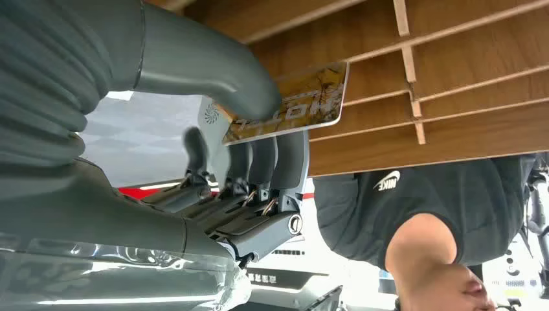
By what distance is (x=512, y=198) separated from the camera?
0.58m

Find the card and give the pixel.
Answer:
(303, 104)

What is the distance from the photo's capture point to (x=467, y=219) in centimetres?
55.7

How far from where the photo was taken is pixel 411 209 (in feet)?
1.82

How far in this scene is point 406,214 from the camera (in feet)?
1.82

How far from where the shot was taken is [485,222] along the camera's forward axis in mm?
563
